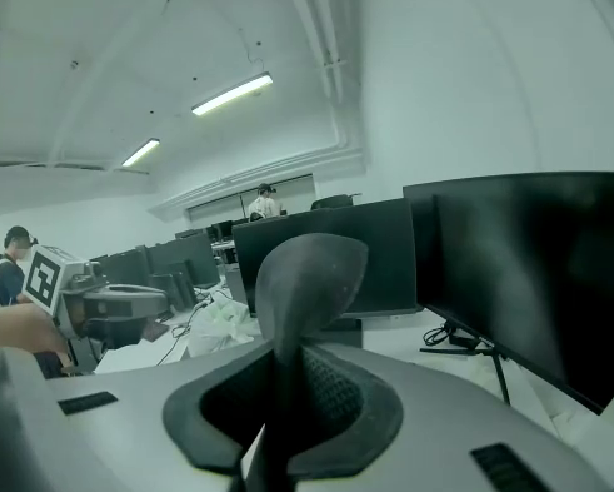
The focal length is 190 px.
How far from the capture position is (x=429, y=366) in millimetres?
425

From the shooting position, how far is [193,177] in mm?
3325

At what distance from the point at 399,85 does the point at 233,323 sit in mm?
1622

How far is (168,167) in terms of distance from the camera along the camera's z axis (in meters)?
3.35

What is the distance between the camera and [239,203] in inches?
151.62

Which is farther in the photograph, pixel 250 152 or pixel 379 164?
pixel 250 152

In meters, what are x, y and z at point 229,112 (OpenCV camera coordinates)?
(-1.319, -2.355, 2.729)

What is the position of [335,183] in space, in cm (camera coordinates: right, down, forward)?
(51.5, -109.9, 323.2)

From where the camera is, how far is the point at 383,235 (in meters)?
0.48

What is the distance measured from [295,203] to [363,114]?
6.271ft

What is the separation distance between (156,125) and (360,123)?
11.584ft

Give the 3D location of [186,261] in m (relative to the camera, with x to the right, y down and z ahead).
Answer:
(-0.753, 0.097, 1.054)

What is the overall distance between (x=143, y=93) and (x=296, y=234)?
3273 millimetres

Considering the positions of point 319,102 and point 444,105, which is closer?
point 444,105

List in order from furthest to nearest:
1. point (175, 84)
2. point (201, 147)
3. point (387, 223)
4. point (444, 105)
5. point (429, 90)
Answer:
point (201, 147) > point (175, 84) > point (429, 90) > point (444, 105) > point (387, 223)

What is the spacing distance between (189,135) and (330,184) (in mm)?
2943

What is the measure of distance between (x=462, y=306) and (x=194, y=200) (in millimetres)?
4561

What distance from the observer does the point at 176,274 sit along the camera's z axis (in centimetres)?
91.1

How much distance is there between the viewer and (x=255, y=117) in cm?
278.8

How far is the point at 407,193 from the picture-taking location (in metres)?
0.53

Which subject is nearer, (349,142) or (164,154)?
(349,142)

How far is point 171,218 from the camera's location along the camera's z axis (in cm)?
408.3

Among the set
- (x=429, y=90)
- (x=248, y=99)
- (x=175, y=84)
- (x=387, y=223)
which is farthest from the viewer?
(x=248, y=99)
